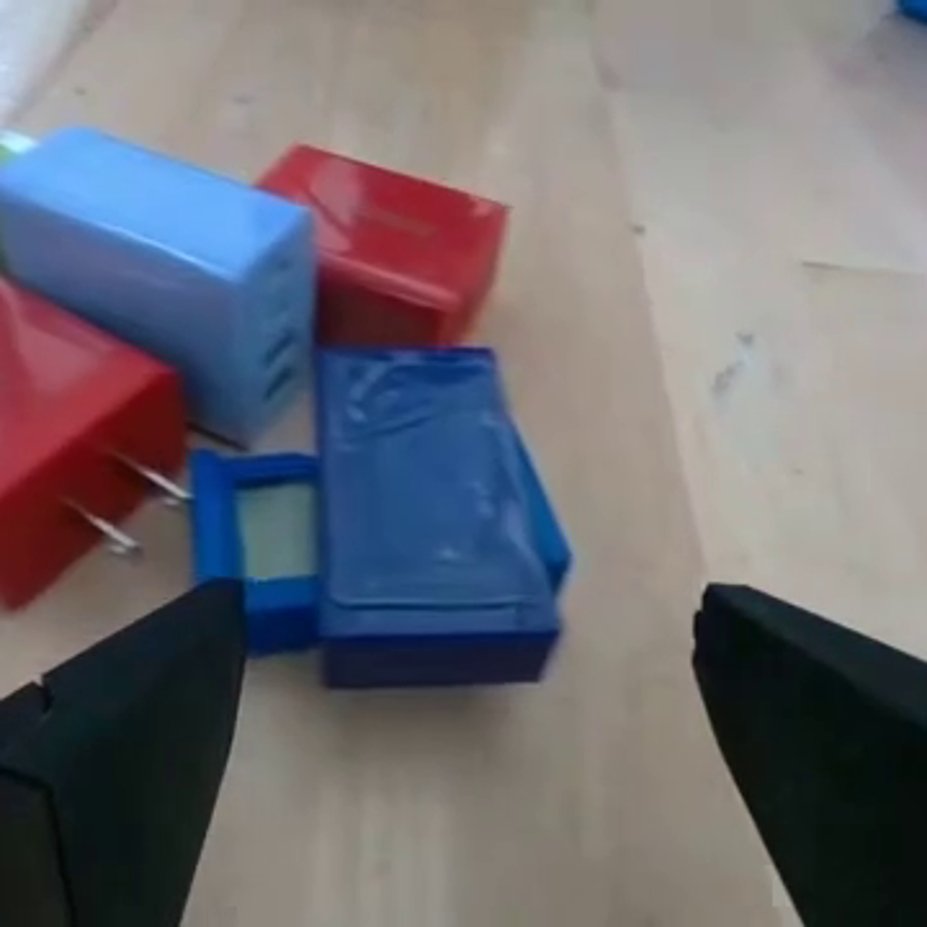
(1) After rotating the image a quarter turn to the right, would the dark blue block at (436, 603) sit above or below the light blue plug block at (142, 240)?
Solution: Below.
(2) On which side of the light blue plug block at (142, 240), right or left as the camera sees it, should a brace go so it doesn't tip when the gripper pushes it sideways?
Solution: Left.
